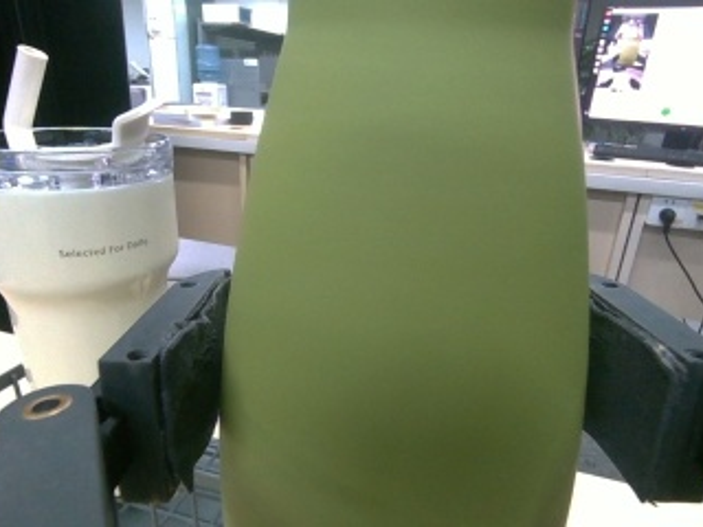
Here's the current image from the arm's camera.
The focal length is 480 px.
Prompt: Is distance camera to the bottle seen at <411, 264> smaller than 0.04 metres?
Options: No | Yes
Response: No

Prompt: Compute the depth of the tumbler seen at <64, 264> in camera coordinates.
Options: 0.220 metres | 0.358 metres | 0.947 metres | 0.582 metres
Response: 0.220 metres

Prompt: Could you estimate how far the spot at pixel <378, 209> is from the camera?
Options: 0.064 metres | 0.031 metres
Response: 0.064 metres

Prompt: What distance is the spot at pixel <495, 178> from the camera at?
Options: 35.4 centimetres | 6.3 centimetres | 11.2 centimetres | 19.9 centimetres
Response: 6.3 centimetres

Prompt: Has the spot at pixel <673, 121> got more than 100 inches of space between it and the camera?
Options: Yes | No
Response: No

